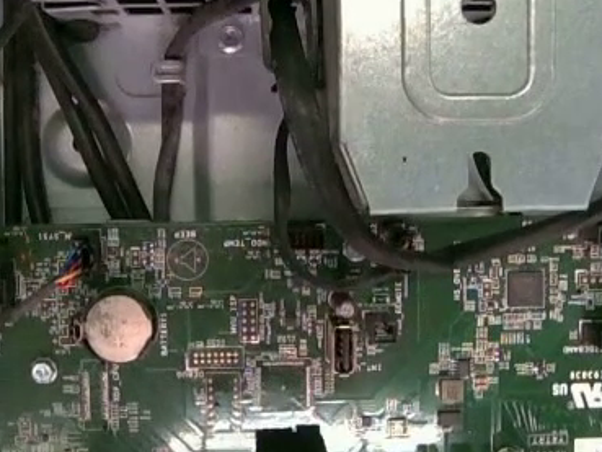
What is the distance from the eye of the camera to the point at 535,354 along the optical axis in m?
0.21

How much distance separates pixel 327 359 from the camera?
19.9 cm

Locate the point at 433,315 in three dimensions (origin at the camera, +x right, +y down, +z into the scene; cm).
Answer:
(4.0, 2.7, 20.2)

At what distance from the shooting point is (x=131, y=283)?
193 millimetres

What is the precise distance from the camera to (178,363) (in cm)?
19.7

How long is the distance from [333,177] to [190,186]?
0.09m

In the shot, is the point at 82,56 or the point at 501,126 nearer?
the point at 501,126

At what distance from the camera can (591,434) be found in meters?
0.21

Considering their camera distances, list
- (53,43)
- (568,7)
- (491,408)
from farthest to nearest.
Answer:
(491,408) → (53,43) → (568,7)

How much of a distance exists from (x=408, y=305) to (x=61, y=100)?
0.404ft

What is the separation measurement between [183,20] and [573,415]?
17.2 cm

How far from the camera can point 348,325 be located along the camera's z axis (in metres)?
0.19

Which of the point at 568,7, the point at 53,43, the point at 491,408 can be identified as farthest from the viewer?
the point at 491,408

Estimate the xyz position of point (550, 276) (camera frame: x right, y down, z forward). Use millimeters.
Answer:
(76, 15, 204)

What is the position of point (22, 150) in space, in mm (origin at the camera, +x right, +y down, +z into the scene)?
(-89, -24, 199)

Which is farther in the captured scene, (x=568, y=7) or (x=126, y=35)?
(x=126, y=35)

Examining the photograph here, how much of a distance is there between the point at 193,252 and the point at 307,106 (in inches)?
3.38

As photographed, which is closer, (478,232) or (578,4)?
(578,4)

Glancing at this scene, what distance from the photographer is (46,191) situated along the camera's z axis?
0.20 m

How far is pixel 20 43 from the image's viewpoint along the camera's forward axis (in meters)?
0.19

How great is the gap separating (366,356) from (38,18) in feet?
0.46

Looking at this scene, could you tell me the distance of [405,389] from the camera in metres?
0.20

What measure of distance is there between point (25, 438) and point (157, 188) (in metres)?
0.09
